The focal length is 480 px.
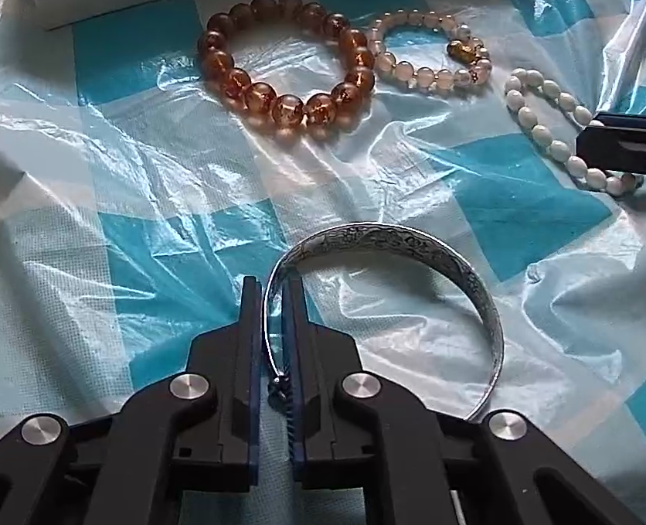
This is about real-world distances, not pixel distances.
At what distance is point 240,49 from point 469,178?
10.1 centimetres

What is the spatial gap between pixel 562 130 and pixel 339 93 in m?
0.103

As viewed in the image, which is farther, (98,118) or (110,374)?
(98,118)

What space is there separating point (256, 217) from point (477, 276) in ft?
0.223

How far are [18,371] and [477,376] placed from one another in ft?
0.397

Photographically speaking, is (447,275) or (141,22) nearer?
(447,275)

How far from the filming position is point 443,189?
15.7 cm

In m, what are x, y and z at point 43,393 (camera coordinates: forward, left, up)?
(0.102, 0.067, -0.036)

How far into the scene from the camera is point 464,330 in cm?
13.2

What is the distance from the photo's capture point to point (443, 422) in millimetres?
84

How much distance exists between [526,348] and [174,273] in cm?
9.9

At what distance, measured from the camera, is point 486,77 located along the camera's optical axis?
0.189 meters

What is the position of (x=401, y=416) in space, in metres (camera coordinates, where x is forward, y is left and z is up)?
(0.080, -0.014, -0.027)

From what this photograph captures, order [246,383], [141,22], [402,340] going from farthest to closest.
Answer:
1. [141,22]
2. [402,340]
3. [246,383]

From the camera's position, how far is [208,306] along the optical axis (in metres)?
0.116

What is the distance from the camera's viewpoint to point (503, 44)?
206mm

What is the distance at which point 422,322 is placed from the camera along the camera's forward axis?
131 mm

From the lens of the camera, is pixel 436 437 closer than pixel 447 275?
Yes

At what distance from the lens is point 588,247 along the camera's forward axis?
140 millimetres

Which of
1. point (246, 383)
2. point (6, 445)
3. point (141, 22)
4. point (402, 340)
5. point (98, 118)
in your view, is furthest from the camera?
point (141, 22)

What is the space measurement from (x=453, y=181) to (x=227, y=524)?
0.413 ft

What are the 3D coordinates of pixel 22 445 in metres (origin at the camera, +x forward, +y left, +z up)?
(0.063, 0.047, -0.033)

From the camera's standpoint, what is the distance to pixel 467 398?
122 millimetres
